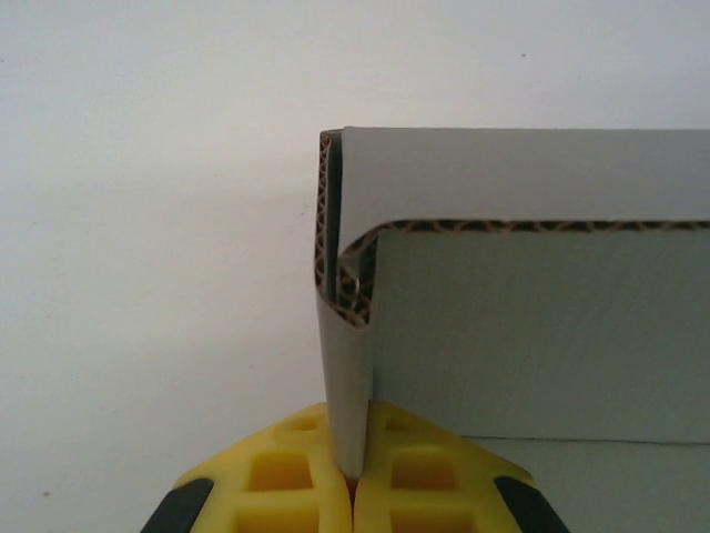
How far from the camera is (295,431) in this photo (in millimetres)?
78

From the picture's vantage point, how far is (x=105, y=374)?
0.153 meters

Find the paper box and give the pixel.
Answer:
[533,322]

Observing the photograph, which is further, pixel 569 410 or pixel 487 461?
pixel 569 410

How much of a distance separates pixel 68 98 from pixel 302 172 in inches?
5.44

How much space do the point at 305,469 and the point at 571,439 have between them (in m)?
0.102

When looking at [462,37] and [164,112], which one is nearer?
[164,112]

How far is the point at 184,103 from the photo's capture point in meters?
0.234

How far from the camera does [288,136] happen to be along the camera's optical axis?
8.80 inches

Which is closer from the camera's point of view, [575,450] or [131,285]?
[575,450]

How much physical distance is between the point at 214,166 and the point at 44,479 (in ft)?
0.460

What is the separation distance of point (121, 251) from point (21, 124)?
104 millimetres

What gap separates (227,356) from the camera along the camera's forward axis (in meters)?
0.159

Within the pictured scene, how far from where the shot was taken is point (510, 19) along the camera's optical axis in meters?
0.300

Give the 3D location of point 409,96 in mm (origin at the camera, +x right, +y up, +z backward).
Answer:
(34, 97, -247)

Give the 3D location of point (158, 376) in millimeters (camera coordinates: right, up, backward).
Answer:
(-68, -39, -153)

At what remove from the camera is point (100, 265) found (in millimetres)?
176

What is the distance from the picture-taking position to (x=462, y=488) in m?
0.061
